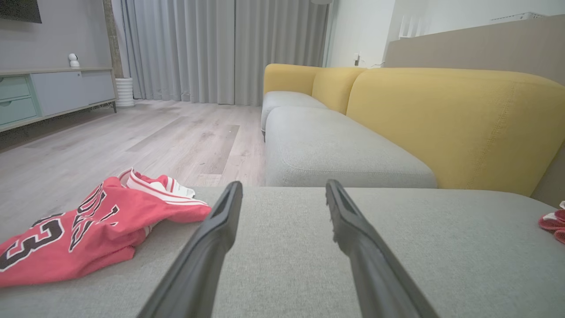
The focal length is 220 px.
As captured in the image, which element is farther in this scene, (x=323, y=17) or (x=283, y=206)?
(x=323, y=17)

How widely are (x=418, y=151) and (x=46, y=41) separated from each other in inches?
128.08

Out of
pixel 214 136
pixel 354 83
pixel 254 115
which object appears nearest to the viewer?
pixel 354 83

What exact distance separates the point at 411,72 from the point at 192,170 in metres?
1.313

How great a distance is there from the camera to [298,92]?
9.327ft

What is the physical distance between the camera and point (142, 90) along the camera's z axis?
3523 mm

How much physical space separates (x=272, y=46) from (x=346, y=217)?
3.884 m

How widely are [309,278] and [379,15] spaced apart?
226.6cm

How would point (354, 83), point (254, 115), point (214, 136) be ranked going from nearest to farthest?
point (354, 83) < point (214, 136) < point (254, 115)

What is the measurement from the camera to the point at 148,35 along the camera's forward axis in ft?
10.477

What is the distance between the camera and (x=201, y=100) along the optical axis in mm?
3643

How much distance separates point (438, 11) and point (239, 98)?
290.2 centimetres

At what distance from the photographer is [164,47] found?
3286 millimetres

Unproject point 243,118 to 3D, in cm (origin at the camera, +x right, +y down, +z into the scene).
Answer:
(-49.8, -64.4, 277.7)

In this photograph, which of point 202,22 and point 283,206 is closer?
point 283,206

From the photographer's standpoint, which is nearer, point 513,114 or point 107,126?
point 513,114

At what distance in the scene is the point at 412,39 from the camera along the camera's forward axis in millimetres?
1424

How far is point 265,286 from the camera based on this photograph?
0.806 feet

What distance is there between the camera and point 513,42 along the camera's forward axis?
0.797 metres

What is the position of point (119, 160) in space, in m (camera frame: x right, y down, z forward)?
(-1.062, -0.055, 1.380)

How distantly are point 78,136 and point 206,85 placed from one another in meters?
2.200

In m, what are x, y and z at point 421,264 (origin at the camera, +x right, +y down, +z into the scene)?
(0.188, 0.130, 0.284)

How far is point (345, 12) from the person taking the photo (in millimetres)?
2597
